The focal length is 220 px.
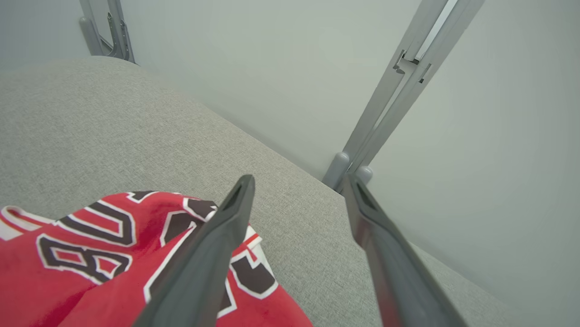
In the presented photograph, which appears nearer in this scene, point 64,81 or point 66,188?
point 66,188

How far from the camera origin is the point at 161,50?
2.571 ft

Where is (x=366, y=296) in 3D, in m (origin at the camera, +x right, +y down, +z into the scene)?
(0.076, 0.132, 0.218)

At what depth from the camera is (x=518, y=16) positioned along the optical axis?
0.985 feet

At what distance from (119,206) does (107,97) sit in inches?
11.29

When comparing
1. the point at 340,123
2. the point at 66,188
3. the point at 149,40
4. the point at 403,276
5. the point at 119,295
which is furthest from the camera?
the point at 149,40

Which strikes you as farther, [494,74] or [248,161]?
[494,74]

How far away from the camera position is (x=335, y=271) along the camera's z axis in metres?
0.23

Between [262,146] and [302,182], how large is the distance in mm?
89

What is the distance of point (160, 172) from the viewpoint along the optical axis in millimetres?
255

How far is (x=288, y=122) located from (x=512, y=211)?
0.53m

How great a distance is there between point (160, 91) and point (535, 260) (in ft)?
2.64

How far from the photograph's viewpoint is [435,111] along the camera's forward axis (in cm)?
42.0

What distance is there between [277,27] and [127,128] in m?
0.39

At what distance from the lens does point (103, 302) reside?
0.11 meters

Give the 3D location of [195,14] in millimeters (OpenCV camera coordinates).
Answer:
(-266, -419, 625)

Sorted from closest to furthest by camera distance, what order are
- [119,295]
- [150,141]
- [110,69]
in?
[119,295], [150,141], [110,69]

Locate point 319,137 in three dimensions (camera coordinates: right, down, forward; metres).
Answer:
(0.080, -0.065, 0.597)

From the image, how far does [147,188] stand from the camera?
23.8cm

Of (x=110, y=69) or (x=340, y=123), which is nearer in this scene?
(x=110, y=69)

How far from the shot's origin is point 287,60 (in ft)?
1.77

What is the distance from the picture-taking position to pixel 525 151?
0.37 meters

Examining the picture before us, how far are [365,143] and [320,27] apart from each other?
27.1 centimetres
